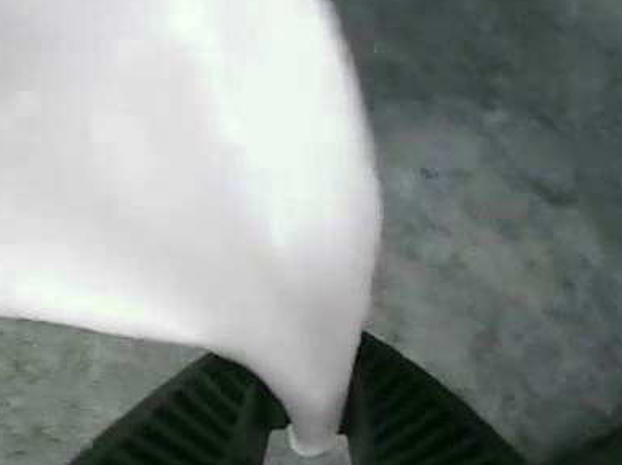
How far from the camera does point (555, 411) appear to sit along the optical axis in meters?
0.226

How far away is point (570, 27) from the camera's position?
7.13 inches

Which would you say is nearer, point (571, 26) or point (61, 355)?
point (571, 26)

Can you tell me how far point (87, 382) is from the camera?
0.742 feet

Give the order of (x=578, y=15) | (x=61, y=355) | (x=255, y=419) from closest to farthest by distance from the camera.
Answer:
(x=255, y=419)
(x=578, y=15)
(x=61, y=355)

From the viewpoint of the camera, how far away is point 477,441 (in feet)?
0.320

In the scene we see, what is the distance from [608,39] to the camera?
0.597ft

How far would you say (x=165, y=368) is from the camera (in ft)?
0.734

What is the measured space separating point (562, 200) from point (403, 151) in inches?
1.85

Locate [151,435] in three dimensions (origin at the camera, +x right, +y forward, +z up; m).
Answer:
(-0.022, 0.100, -0.027)

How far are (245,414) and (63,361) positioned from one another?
133 millimetres

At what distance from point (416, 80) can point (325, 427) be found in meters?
0.102

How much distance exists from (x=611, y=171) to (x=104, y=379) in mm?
161

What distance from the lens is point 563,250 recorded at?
0.673ft

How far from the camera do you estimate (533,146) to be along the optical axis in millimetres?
193

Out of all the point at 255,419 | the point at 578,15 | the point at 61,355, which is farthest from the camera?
the point at 61,355

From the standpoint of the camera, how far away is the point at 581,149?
19.3 cm

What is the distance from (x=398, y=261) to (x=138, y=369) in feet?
0.283

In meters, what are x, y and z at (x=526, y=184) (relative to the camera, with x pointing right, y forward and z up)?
(0.060, 0.198, 0.013)

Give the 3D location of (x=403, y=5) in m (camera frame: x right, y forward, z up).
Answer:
(0.023, 0.181, 0.057)

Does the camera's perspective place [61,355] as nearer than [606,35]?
No

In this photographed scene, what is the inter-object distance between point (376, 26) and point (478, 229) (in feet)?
0.209
